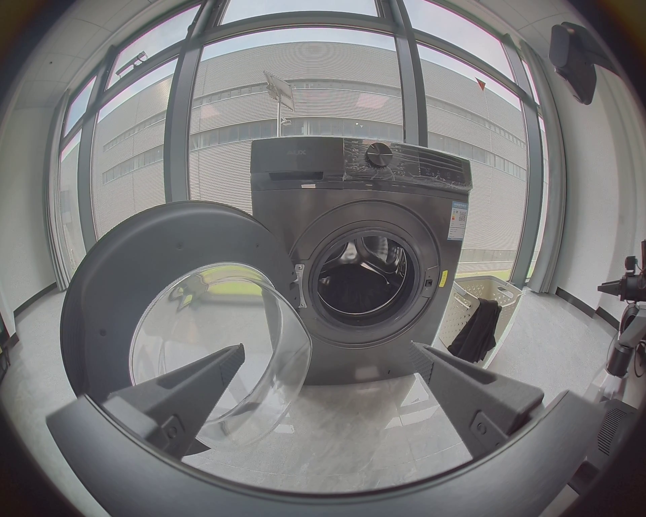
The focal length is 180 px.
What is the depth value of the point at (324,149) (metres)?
Roughly 0.354 m.

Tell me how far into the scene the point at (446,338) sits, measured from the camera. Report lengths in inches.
The point at (446,338) sits about 29.5 in away.

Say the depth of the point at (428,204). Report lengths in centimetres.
That's 39.9 cm.

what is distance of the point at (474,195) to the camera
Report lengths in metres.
1.022 m.

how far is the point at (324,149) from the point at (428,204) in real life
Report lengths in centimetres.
Estimated: 29.3 cm.

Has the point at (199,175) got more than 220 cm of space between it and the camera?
No.

